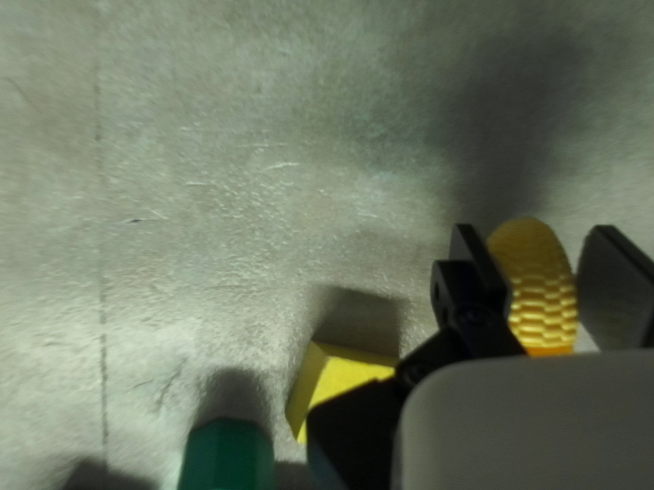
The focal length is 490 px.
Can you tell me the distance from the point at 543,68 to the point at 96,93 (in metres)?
0.153

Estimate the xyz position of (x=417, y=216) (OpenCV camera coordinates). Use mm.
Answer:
(35, -11, 185)

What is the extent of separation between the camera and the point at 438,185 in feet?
0.599

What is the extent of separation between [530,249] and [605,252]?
0.067ft

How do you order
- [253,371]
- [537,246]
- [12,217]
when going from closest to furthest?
1. [537,246]
2. [12,217]
3. [253,371]

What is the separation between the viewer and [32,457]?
198 millimetres

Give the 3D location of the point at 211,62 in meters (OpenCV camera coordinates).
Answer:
(-0.037, -0.059, 0.158)

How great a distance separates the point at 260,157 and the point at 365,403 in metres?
0.099

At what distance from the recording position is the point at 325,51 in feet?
0.531

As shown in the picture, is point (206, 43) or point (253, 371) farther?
point (253, 371)

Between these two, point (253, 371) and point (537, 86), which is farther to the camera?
point (253, 371)

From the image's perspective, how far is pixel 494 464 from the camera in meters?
0.066

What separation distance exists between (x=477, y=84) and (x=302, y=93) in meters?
0.062

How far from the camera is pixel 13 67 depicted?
152 mm

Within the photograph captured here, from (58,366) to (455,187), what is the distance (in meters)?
0.166

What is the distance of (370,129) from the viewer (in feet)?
0.565

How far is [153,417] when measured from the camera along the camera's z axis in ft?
0.653

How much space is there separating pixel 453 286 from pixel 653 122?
119 millimetres

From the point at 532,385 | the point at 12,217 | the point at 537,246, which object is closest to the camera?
the point at 532,385

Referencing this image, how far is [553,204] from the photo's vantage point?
0.191 m

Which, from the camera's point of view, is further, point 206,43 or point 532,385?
point 206,43

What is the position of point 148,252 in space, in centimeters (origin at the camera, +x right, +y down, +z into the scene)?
(-6.4, 0.3, 17.6)

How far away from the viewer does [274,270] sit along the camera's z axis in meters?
0.185
